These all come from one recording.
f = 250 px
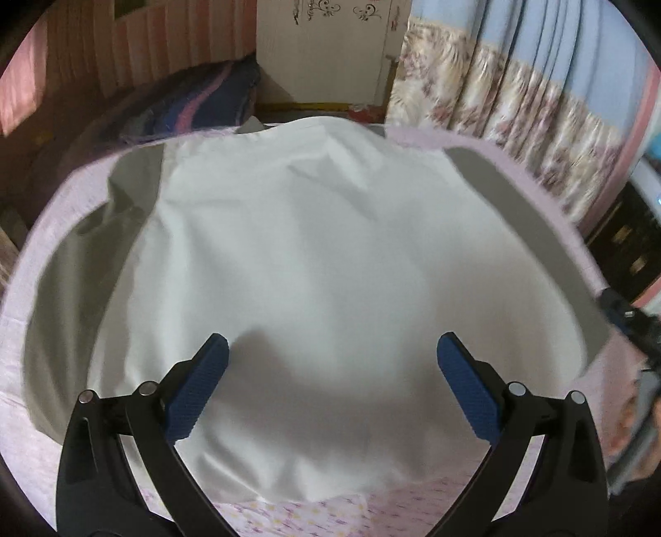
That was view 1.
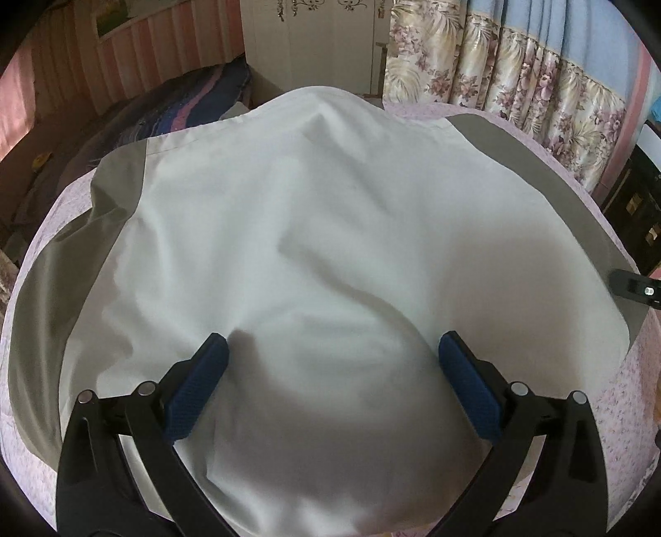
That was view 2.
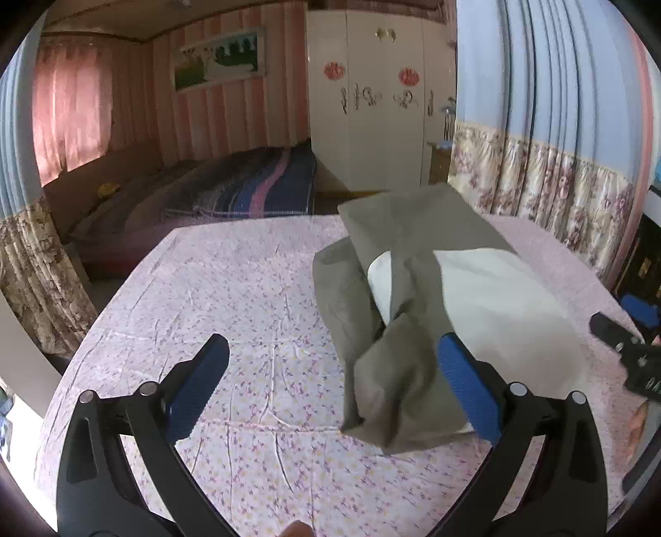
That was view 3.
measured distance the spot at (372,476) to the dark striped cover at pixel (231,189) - 1523 mm
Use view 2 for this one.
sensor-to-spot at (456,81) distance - 365 mm
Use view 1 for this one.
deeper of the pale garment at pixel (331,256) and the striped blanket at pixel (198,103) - the striped blanket
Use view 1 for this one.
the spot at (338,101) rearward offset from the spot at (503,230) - 1951 mm
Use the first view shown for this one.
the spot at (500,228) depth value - 206 mm
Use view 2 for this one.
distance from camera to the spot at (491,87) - 382 mm
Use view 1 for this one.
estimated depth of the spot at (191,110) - 925 mm
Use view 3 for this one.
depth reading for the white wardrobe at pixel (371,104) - 2143 mm
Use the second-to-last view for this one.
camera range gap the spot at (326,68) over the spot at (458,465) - 1783 mm
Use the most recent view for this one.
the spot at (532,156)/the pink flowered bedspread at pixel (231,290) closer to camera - the pink flowered bedspread at pixel (231,290)
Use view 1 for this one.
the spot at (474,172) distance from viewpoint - 265 mm
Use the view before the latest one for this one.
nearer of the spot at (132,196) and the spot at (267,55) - the spot at (132,196)
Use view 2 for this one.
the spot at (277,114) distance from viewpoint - 194 mm
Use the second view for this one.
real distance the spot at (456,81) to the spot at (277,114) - 416 mm
